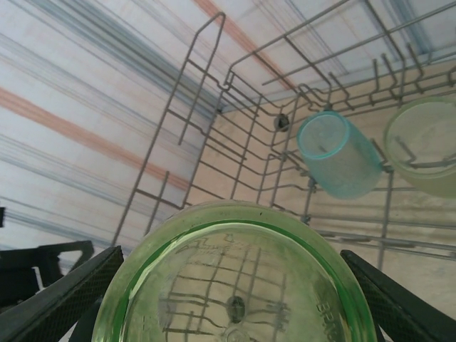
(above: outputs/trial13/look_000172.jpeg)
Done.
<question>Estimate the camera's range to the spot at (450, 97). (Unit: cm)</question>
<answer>19.0</answer>
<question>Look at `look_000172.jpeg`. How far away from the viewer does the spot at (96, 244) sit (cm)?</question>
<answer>70.7</answer>
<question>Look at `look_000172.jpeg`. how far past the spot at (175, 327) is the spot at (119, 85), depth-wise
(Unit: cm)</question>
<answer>63.9</answer>
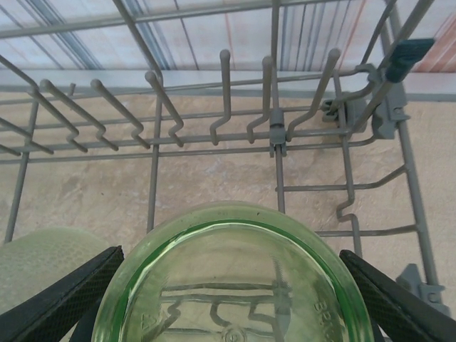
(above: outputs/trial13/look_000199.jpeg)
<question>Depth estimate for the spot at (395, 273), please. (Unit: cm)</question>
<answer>19.5</answer>
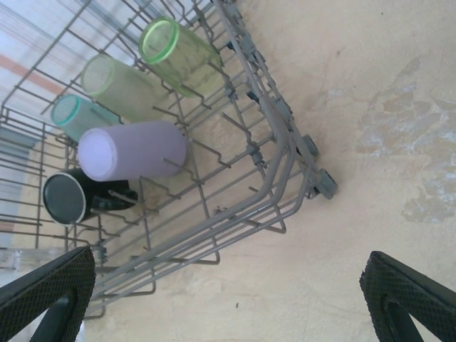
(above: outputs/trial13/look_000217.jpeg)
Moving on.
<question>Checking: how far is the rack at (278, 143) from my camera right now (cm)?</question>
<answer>18.2</answer>
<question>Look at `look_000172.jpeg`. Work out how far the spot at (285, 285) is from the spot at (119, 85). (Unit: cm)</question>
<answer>74.4</answer>
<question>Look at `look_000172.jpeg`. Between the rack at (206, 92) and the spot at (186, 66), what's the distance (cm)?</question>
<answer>11.1</answer>
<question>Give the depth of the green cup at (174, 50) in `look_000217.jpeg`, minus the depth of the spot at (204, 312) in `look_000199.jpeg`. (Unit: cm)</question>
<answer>25.8</answer>
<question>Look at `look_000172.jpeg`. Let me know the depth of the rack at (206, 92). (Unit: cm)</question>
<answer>81.9</answer>
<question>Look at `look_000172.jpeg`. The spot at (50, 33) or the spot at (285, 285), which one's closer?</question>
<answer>spot at (285, 285)</answer>
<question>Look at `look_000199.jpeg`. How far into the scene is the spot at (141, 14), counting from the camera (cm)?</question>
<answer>23.4</answer>
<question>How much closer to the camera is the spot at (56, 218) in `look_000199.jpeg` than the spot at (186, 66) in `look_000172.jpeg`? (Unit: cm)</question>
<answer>48.5</answer>
